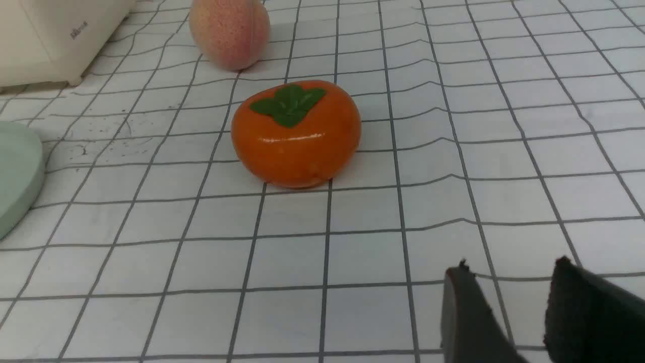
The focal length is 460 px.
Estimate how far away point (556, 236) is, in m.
0.27
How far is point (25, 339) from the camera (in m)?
0.26
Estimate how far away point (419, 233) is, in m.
0.28
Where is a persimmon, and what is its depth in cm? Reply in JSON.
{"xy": [296, 121], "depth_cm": 28.4}
